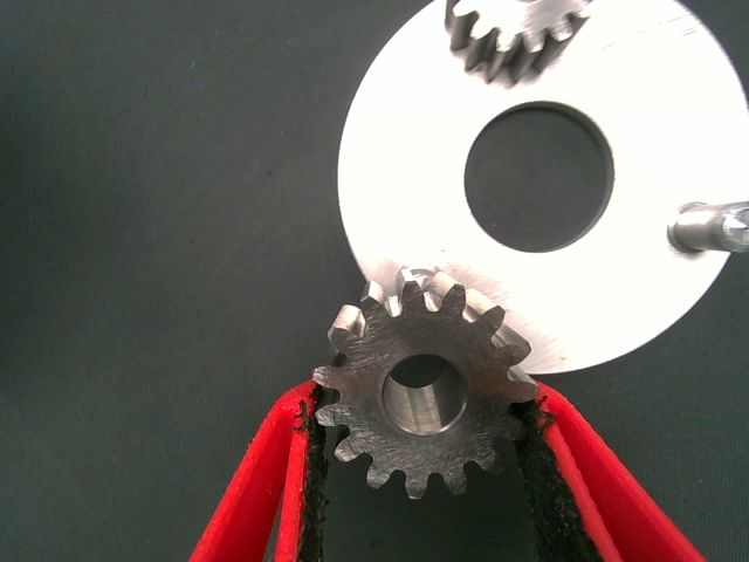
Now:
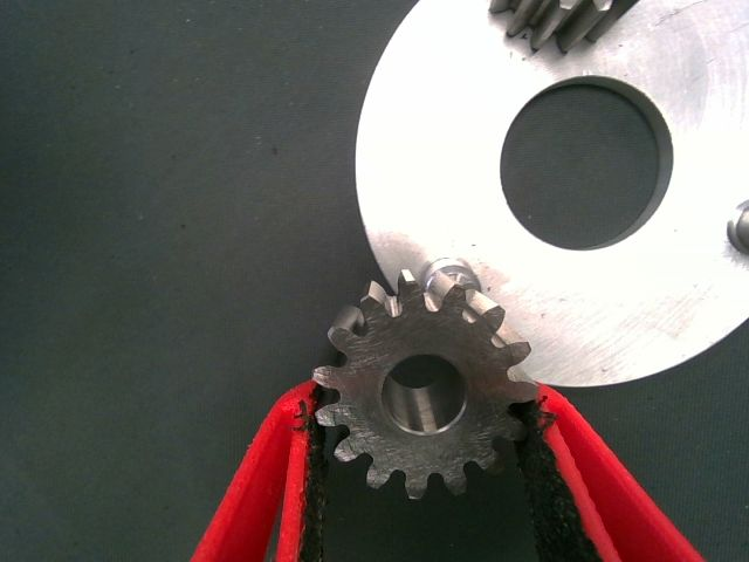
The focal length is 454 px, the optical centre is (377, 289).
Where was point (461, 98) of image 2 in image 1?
[428, 124]
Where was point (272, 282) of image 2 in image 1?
[270, 288]
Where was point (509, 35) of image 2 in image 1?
[468, 68]
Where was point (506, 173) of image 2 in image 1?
[470, 187]
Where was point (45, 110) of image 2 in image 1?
[73, 144]
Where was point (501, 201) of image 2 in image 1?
[466, 212]
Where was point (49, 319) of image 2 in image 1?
[78, 324]
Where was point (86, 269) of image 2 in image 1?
[109, 280]
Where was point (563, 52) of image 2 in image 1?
[514, 81]
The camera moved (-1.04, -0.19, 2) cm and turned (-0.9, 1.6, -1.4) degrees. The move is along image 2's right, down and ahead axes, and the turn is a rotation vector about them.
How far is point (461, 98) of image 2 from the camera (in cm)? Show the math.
Match in image 1: (428, 124)
Lens distortion: small
Corrected for the turn = (428, 124) rotated by (0.9, -1.6, 1.4) degrees = (420, 118)
Shift in x = 420 - 461 = -41 px
Pixels from centre = 420 - 377 = 43 px
Depth = (focal length · move right - pixels from centre · move ahead) / shift = (454 · (-1.04) - 43 · 2) / (-41) = (-472.16 - 86) / (-41) = -558.16 / (-41) = 13.6 cm
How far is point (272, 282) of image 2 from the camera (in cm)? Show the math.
Match in image 1: (270, 288)
Lens distortion: small
Corrected for the turn = (270, 288) rotated by (0.9, -1.6, 1.4) degrees = (257, 278)
Shift in x = 257 - 272 = -15 px
Pixels from centre = 257 - 377 = -120 px
Depth = (focal length · move right - pixels from centre · move ahead) / shift = (454 · (-1.04) - (-120) · 2) / (-15) = (-472.16 - (-240)) / (-15) = -232.16 / (-15) = 15.5 cm
